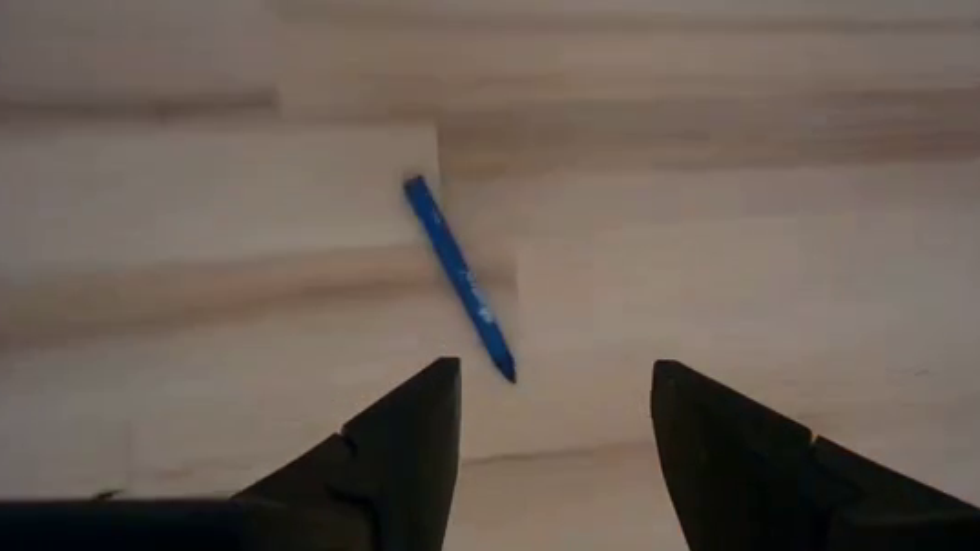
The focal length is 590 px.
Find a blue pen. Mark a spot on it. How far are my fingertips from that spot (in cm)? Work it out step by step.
Where the fingertips would meet: pixel (564, 389), depth ≈ 11.0 cm
Blue pen: pixel (458, 272), depth ≈ 22.1 cm
Forward = object depth - fingertip depth = 22.1 - 11.0 = 11.1 cm
Right of the fingertips ≈ -2.9 cm
Down from the fingertips ≈ -2.4 cm
Total distance = √(forward² + right² + down²) = √(11.1² + (-2.9)² + (-2.4)²) = 11.7 cm
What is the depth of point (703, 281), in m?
0.244
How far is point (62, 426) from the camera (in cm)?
21.9
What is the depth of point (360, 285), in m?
0.221
